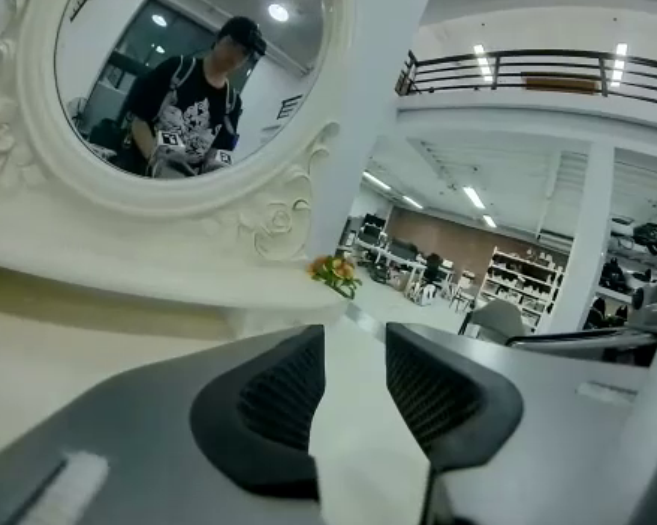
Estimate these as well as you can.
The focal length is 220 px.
I'd like the distance from the camera to point (493, 117). I need it in meters. Format: JSON
Answer:
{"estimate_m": 1.66}
Need depth of point (555, 326) from the camera. I need it in meters. Format: JSON
Answer:
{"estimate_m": 1.30}
How far does the camera sit from point (481, 271)? I need it in meters. Format: JSON
Answer:
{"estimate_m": 4.25}
Which of the two, point (166, 262) or point (481, 114), is further from the camera? Format: JSON
Answer:
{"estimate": "point (481, 114)"}
How far is it from point (481, 114) over to point (464, 136)? I need it in meters. Format: JSON
Answer:
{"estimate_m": 0.35}
What is the depth value of point (464, 136)? I need it in meters. Format: JSON
Answer:
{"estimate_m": 2.08}
Distance from camera to point (488, 99): does it exceed 3 m? Format: JSON
Answer:
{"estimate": false}
What is the true 3D distance from point (166, 262) to point (488, 99)? I need it in meters. Format: JSON
Answer:
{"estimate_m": 2.87}
